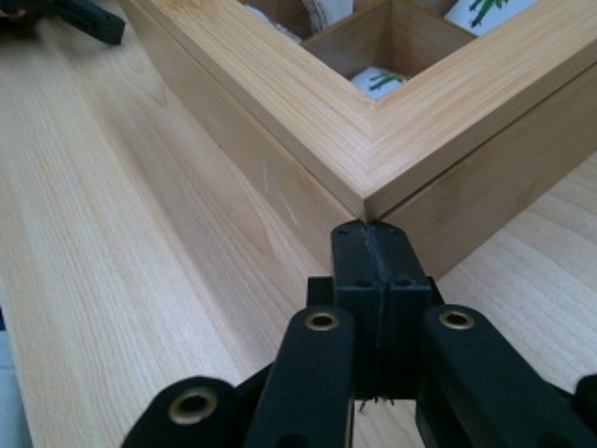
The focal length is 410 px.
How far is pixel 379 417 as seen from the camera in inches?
5.75

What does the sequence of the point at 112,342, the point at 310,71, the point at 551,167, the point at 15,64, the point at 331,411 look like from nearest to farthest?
1. the point at 331,411
2. the point at 310,71
3. the point at 551,167
4. the point at 112,342
5. the point at 15,64

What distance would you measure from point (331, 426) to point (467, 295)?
0.13 m

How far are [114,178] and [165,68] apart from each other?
7.0cm

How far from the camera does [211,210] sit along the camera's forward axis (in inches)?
8.49

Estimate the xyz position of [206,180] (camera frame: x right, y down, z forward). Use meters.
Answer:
(-0.050, -0.024, 0.228)

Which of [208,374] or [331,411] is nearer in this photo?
[331,411]

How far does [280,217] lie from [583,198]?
5.58 inches

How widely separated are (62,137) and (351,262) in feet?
0.86

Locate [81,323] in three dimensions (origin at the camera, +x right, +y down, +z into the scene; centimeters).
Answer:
(-10.0, 4.6, 19.6)

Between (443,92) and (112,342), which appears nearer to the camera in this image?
(443,92)

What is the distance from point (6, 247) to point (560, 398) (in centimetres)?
26.6

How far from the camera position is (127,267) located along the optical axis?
0.680 ft

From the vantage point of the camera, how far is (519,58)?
11.2 centimetres

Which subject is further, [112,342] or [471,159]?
[112,342]

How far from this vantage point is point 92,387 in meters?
0.18

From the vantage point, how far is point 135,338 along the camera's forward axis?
0.610ft

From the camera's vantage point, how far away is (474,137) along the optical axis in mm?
109

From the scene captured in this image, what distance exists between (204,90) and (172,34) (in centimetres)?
2.5

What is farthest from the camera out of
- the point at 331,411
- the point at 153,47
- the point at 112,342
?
the point at 153,47

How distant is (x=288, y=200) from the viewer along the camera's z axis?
16.9 centimetres

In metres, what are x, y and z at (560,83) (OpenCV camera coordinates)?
(0.080, -0.043, 0.117)

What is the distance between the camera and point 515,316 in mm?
155
